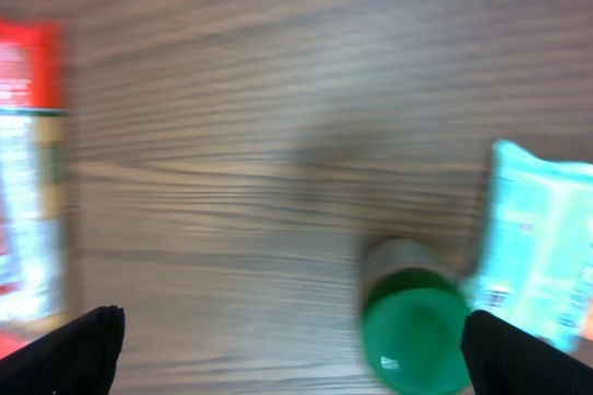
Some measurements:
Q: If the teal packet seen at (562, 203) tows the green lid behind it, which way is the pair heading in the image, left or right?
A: right
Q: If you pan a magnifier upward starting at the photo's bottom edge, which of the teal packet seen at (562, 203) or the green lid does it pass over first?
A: the green lid
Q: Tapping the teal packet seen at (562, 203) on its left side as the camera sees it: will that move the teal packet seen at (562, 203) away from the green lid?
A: yes
